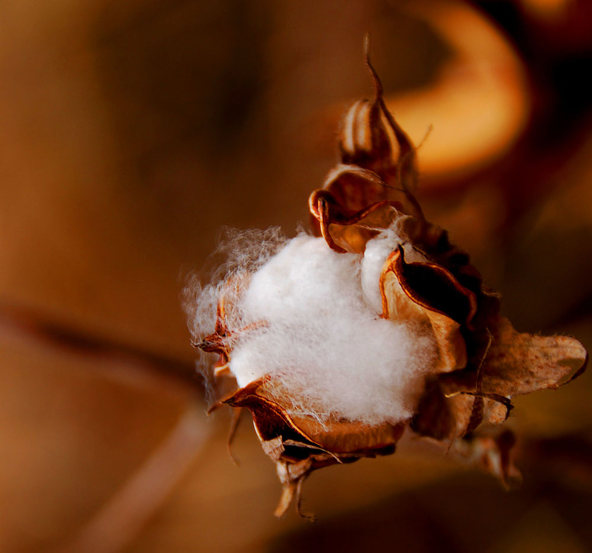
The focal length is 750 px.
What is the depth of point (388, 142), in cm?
13.3
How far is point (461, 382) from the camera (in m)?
0.121
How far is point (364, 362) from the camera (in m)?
0.117
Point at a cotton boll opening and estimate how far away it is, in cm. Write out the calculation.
Pixel: (323, 332)
Edges: (229, 275), (419, 391)
Size in the image = √((419 − 229)² + (391 − 275)²) = 223 px
Physical size ≈ 3.5 cm
Depth = focal length × physical size ÷ size in the image = 750 × 3.5 ÷ 223 = 11.8 cm
